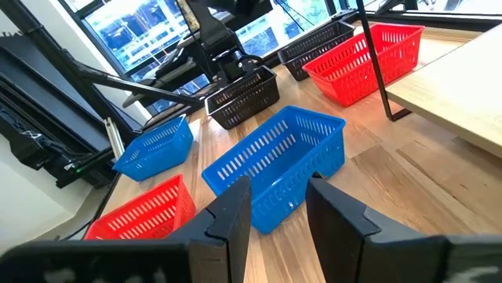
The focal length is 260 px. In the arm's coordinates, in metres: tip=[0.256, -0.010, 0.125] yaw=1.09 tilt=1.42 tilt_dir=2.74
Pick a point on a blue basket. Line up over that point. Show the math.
Blue basket: at (274, 164)
Spot straight below the gripper: below the image
Offset right in the image ~ -0.049 m
Offset up in the image ~ 0.216 m
Image right, in the arm's axes = (cos(yaw), sin(yaw)) = (cos(1.09), sin(1.09)) = (0.462, 0.887)
Image up, in the arm's axes = (-sin(yaw), cos(yaw)) = (-0.887, 0.462)
Move = offset right * image right + offset up * image up = -0.049 * (0.462, 0.887) + 0.216 * (-0.887, 0.462) = (-0.214, 0.056) m
Goal = tip + move = (0.256, -0.010) + (-0.214, 0.056) = (0.042, 0.046) m
Distance to move = sqrt((-0.214)**2 + 0.056**2) = 0.221 m
Lined up before moving (within 0.02 m)? 0.221 >= 0.02, so no
